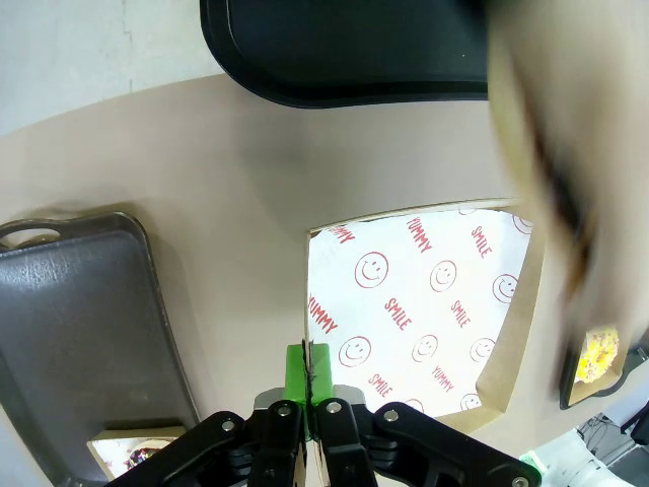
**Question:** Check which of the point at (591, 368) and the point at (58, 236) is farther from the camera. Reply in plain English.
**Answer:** That would be the point at (591, 368).

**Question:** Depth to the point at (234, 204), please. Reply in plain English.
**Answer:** Maybe 0.325 m.

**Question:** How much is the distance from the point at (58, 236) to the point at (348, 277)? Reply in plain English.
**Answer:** They're about 0.304 m apart.

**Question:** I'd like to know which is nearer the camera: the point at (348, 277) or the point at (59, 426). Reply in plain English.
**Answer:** That would be the point at (348, 277).

